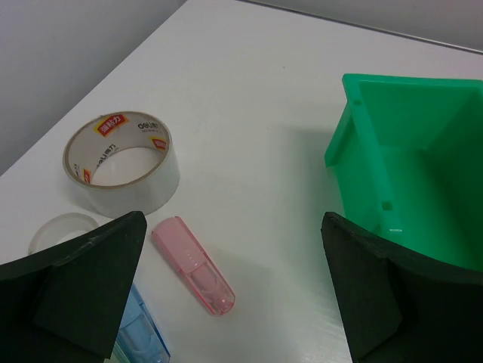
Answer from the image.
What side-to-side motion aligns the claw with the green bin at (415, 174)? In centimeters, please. 17.6 cm to the right
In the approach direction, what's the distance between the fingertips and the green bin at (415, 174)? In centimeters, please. approx. 10.9 cm
